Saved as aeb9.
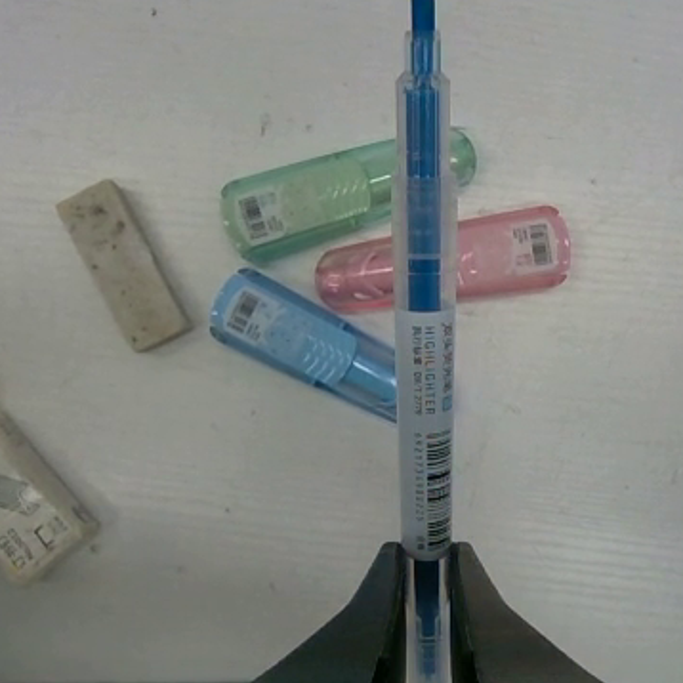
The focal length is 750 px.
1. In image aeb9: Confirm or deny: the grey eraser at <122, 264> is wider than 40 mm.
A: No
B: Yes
A
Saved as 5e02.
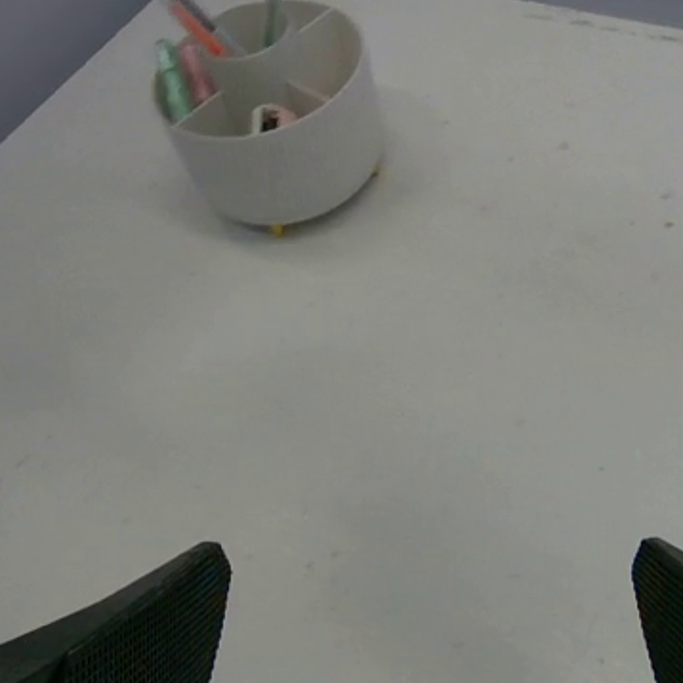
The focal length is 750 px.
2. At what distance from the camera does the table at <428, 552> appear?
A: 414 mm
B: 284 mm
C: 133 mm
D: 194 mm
A
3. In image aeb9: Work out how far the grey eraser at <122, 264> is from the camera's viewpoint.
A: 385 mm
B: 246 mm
B
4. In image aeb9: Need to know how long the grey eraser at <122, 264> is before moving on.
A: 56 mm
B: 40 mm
A
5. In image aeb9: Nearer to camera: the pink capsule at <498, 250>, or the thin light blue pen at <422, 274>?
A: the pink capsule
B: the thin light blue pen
B
